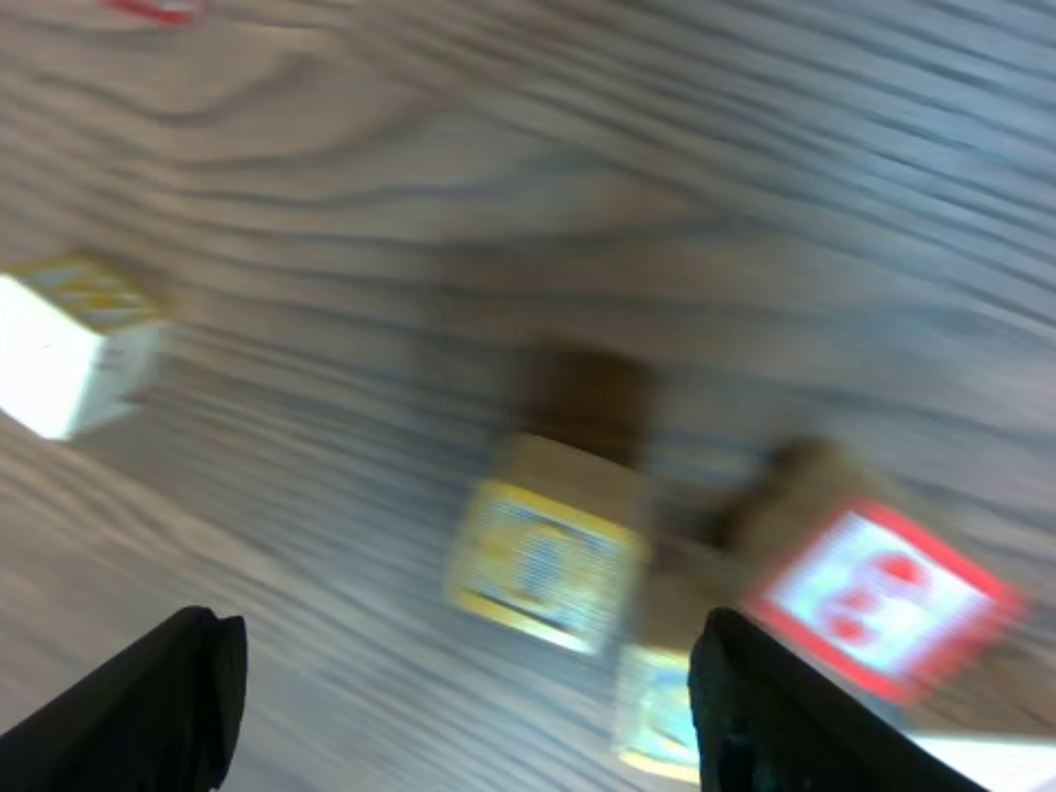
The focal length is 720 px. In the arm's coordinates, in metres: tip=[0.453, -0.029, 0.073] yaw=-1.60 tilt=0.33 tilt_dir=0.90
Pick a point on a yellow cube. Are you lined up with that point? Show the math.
Yellow cube: at (548, 548)
Spot straight below the gripper: (501, 510)
Gap right in the image: about 0.010 m
Gap up in the image: about -0.007 m
Image right, in the arm's axes = (cos(yaw), sin(yaw)) = (cos(-1.60), sin(-1.60)) = (-0.029, -1.000)
Image up, in the arm's axes = (-sin(yaw), cos(yaw)) = (1.000, -0.029)
Move = gap right * image right + gap up * image up = 0.010 * (-0.029, -1.000) + (-0.007) * (1.000, -0.029) = (-0.007, -0.010) m
New position = tip + move = (0.453, -0.029) + (-0.007, -0.010) = (0.446, -0.039) m
Distance to move = sqrt((-0.007)^2 + (-0.010)^2) = 0.012 m
Lined up (within 0.02 m)? 0.012 < 0.02, so yes
